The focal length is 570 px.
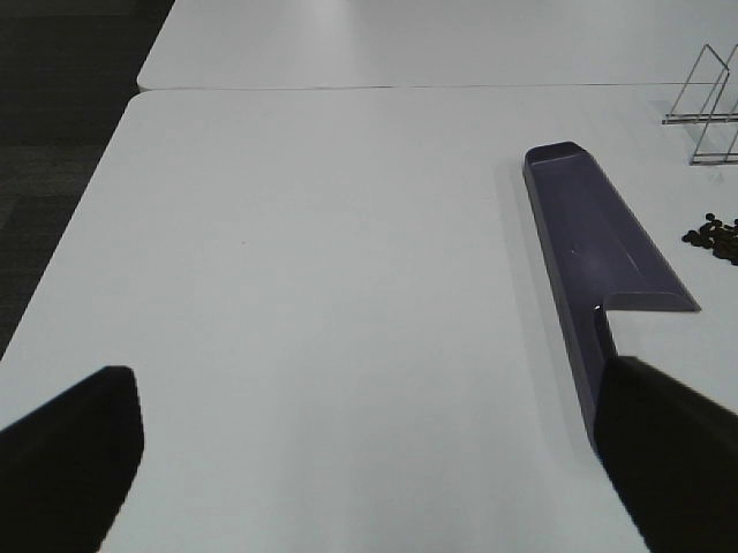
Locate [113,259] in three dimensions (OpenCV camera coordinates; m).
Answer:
(-0.210, 0.007, 0.474)

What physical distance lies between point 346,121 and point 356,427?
347mm

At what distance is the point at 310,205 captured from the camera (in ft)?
1.710

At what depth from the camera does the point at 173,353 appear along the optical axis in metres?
0.414

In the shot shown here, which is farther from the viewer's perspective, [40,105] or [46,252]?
[40,105]

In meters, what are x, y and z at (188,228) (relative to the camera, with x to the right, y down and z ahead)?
(-0.156, -0.020, 0.500)

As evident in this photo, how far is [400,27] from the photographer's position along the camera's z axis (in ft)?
2.468

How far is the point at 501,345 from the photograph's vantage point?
421 mm

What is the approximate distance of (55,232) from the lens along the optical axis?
1.488 metres

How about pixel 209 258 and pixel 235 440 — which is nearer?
pixel 235 440

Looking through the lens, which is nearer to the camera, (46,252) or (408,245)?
(408,245)

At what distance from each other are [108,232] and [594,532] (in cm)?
43.0

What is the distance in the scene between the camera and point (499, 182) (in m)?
0.545

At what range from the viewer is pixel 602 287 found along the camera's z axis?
1.501ft

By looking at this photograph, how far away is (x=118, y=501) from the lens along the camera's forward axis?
11.0 cm

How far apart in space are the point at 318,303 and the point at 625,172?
0.332 meters

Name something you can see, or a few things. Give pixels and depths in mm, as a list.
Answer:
- dustpan (594, 248): 486 mm
- beans (717, 236): 499 mm

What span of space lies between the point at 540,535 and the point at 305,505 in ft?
0.456
